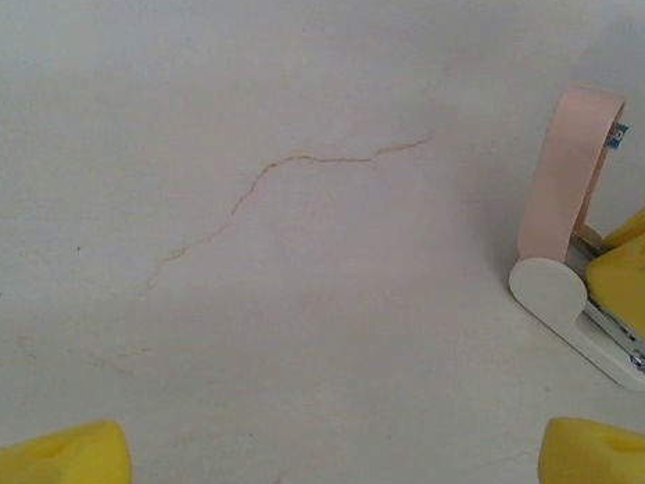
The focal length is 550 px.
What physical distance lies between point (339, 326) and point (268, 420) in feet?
0.120

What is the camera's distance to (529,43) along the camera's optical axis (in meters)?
0.285

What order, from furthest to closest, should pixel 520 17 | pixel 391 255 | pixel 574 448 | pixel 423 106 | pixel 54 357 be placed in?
pixel 520 17 → pixel 423 106 → pixel 391 255 → pixel 54 357 → pixel 574 448

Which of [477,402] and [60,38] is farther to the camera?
[60,38]

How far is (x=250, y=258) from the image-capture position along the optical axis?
174 mm

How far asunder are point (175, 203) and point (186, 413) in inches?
2.65

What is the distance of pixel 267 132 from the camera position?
7.98 inches

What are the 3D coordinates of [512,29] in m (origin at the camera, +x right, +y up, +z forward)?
(0.101, 0.112, 0.287)

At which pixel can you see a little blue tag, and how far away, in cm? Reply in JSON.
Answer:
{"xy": [616, 135], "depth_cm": 15.4}

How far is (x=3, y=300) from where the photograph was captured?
0.146m

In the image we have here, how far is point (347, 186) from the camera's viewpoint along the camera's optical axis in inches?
7.89

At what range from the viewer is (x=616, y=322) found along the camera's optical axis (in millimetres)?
178

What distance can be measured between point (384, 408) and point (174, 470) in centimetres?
6.1

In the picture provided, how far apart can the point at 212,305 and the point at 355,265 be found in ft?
0.163

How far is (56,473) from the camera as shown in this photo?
0.073m

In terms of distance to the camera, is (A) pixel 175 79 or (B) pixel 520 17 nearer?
(A) pixel 175 79

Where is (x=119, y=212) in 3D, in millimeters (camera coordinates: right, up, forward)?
(-63, 9, 169)

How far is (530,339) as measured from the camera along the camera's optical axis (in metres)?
0.188
